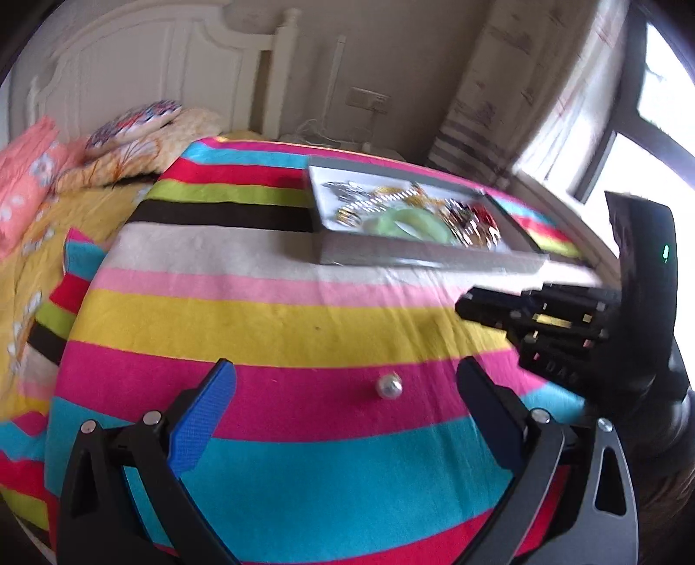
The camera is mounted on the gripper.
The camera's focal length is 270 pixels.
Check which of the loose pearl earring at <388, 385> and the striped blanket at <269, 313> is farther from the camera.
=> The striped blanket.
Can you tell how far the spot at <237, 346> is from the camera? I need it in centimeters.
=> About 14.4 centimeters.
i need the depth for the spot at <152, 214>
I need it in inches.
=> About 8.2 inches.
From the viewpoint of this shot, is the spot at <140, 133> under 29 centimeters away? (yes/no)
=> No.
